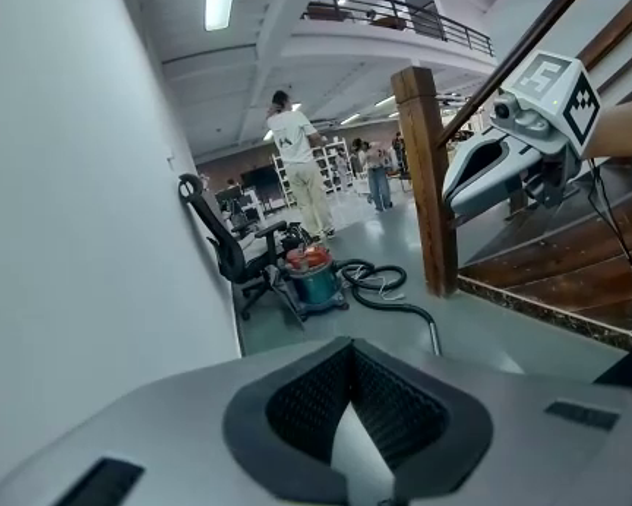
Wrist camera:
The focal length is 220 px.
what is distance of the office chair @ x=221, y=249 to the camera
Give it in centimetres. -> 156.7 centimetres
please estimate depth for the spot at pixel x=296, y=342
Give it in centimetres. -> 136.4 centimetres
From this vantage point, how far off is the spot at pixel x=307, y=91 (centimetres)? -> 396.6 centimetres
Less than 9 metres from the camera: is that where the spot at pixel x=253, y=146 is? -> Yes
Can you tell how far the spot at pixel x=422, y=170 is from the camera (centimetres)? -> 99.1 centimetres
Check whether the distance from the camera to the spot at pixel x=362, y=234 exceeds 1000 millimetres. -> Yes
